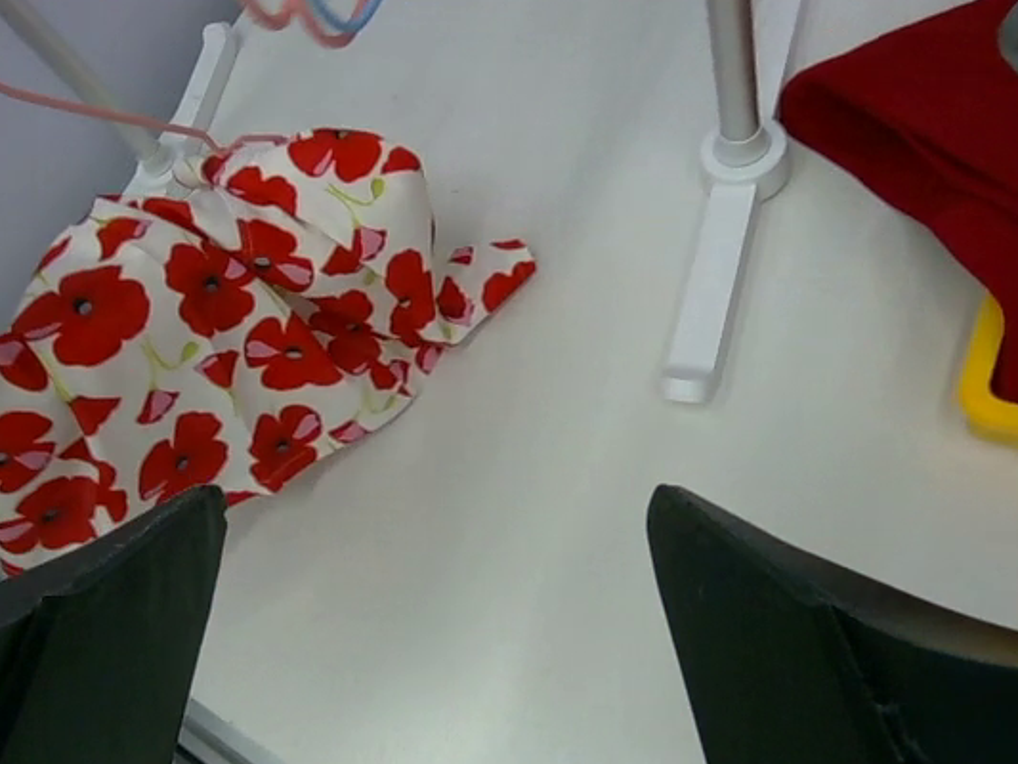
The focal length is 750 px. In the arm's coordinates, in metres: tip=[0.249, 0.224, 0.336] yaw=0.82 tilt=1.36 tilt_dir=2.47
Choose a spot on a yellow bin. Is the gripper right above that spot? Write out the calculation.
Yellow bin: pixel (997, 419)
Going straight down, the gripper lands at: (654, 686)
Error right in the picture ≈ 0.183 m
Error up in the picture ≈ 0.102 m
Picture right, in the arm's axes = (cos(yaw), sin(yaw)) = (cos(0.82), sin(0.82)) = (0.682, 0.731)
Picture up, in the arm's axes = (-sin(yaw), cos(yaw)) = (-0.731, 0.682)
Move = error right × picture right + error up × picture up = 0.183 × (0.682, 0.731) + 0.102 × (-0.731, 0.682) = (0.050, 0.203) m
Target = tip + move = (0.249, 0.224) + (0.050, 0.203) = (0.299, 0.427) m
Distance to move = √(0.050² + 0.203²) = 0.209 m
Lined up (within 0.02 m)? 0.209 ≥ 0.02, so no
